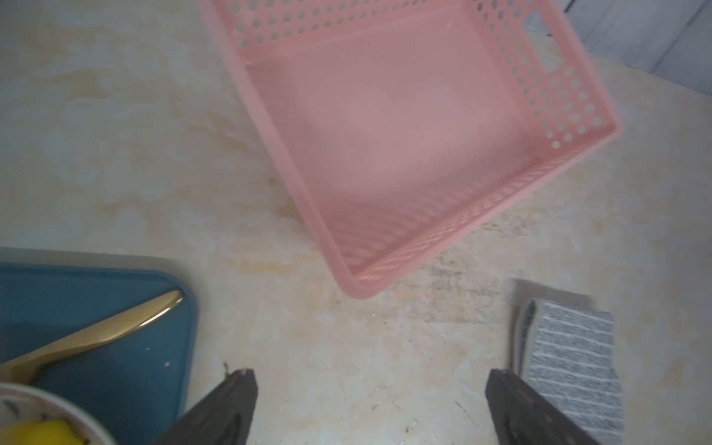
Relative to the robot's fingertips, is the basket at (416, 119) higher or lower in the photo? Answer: Higher.
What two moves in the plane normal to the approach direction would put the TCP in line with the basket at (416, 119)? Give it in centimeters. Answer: Right: 6.6 cm, then up: 6.2 cm.
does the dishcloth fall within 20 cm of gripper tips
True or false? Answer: False.
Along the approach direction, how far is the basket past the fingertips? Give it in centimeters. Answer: 24.5 cm.
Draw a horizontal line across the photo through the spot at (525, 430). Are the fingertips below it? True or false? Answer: False.
